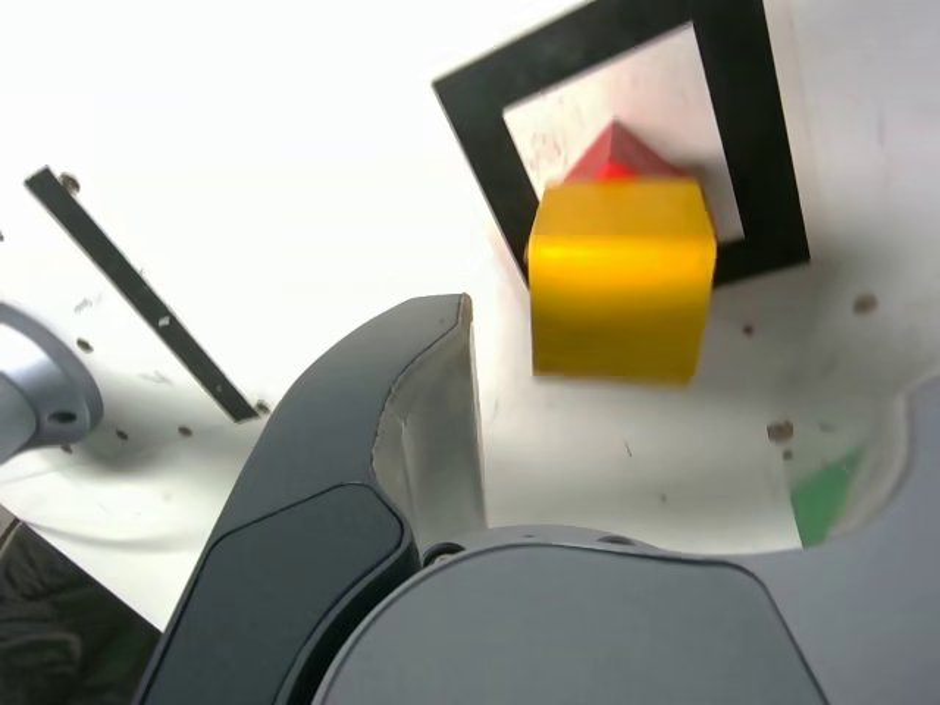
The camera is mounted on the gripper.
How wide must the gripper open to fit around the yellow cube at column 622, row 294, in meters?
=> 0.039
At what distance from the camera does the yellow cube at column 622, row 294 appear, in meters?
=> 0.128
Which is nearer to the camera, would you say: the green cube at column 823, row 492 or the red cube at column 614, row 156?
=> red cube
